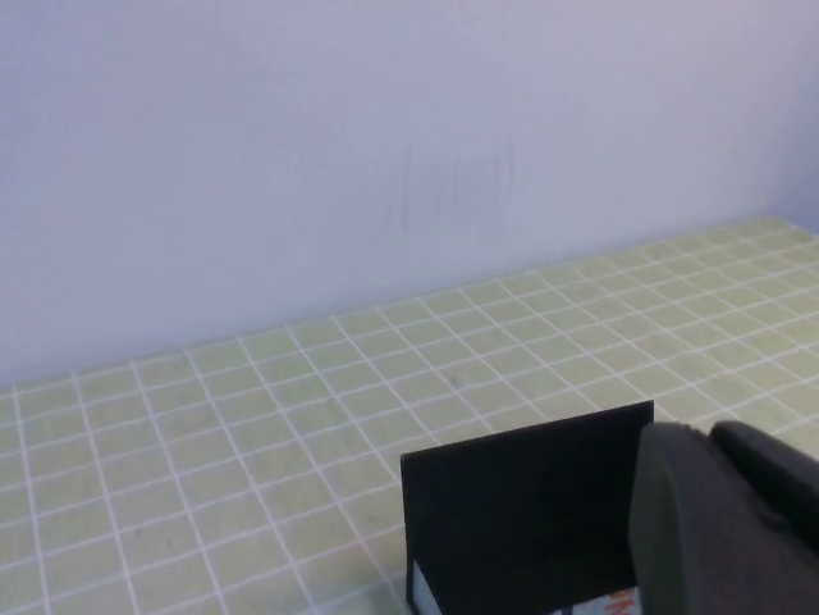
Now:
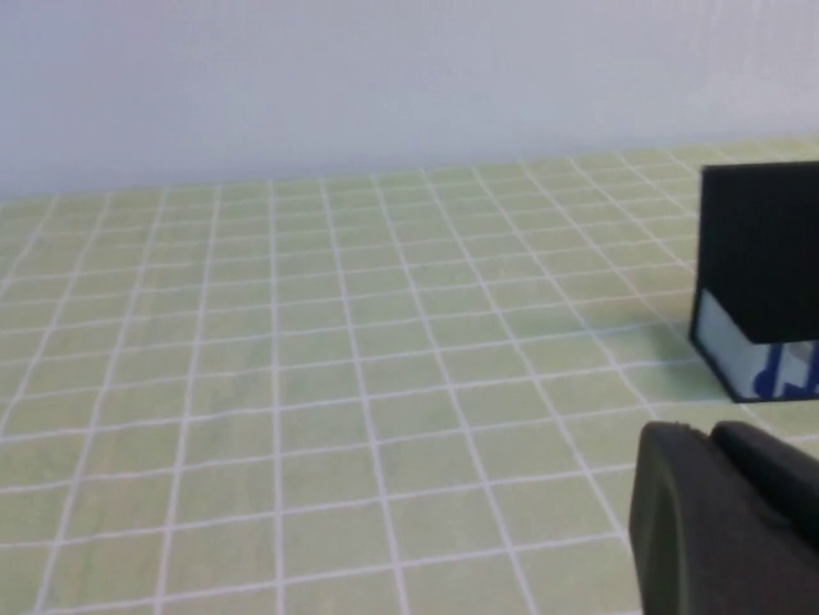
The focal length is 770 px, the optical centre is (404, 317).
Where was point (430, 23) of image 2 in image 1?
[118, 228]
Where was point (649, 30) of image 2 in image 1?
[347, 209]
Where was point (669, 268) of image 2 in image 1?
[388, 492]
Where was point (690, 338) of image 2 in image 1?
[406, 600]
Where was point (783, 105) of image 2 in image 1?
[479, 255]
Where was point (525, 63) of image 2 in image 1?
[229, 251]
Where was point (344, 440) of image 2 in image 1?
out of view
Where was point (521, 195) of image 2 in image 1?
[242, 394]
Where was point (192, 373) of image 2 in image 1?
out of view
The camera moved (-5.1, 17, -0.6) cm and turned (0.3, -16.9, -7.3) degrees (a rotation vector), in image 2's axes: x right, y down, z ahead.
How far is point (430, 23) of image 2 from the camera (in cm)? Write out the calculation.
In image 1: (118, 228)
Lens distortion: small
Without the rotation = (118, 228) rotated by (-0.3, 16.9, 7.3) degrees = (369, 218)
Shift in y = 218 - 23 = 195 px
Pixels from centre = 218 - 317 = -99 px
Depth = (focal length · move down - pixels from centre · move ahead) / shift = (770 · 17 - (-99) · (-0.6)) / 195 = (13090 - 59.4) / 195 = 13030.6 / 195 = 66.8 cm
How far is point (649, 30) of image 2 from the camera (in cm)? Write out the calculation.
In image 1: (347, 209)
Lens distortion: small
Without the rotation = (347, 209) rotated by (-0.3, 16.9, 7.3) degrees = (591, 219)
Shift in y = 219 - 30 = 189 px
Pixels from centre = 219 - 317 = -98 px
Depth = (focal length · move down - pixels from centre · move ahead) / shift = (770 · 17 - (-98) · (-0.6)) / 189 = (13090 - 58.8) / 189 = 13031.2 / 189 = 68.9 cm
